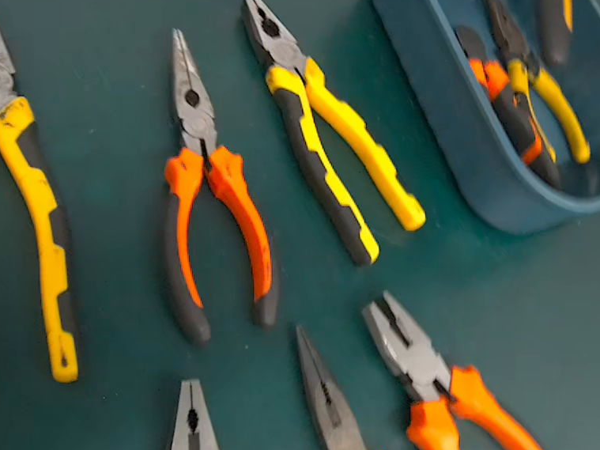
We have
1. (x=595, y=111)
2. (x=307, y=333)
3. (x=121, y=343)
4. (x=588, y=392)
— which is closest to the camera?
(x=121, y=343)

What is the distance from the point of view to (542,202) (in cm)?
28.7

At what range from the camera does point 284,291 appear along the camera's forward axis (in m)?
0.285

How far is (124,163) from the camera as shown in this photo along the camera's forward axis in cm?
28.7

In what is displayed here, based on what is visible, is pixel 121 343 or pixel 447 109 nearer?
pixel 121 343

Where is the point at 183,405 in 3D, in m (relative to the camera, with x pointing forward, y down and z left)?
(0.236, 0.071, 0.047)

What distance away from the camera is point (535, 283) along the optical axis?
1.110ft

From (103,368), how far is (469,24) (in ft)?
1.133

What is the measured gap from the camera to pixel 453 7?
16.22 inches

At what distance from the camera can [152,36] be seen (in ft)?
1.056

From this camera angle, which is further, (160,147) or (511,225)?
(511,225)

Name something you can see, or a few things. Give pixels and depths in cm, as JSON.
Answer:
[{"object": "boxed pliers", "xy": [525, 103], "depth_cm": 38.5}]

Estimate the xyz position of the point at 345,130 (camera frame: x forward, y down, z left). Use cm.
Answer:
(32.7, -5.5, -3.0)

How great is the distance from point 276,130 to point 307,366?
0.132 m

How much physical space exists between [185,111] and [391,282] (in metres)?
0.143

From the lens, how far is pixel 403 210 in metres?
0.316

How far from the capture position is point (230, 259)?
283 millimetres

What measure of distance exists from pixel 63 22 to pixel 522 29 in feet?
1.088
